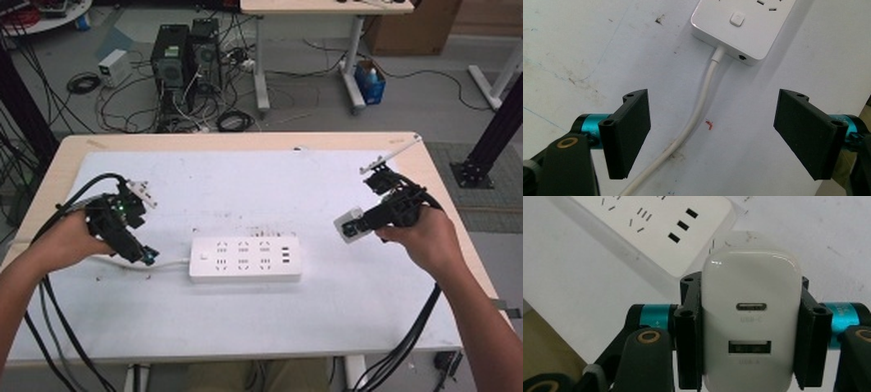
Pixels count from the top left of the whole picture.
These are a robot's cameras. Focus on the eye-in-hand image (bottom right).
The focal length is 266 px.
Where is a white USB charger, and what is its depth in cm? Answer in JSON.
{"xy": [751, 323], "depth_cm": 8.5}
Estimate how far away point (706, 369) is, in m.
0.090
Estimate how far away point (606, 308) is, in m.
0.281
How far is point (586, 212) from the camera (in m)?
0.306
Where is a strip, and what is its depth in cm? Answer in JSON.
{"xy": [639, 199], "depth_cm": 26.0}
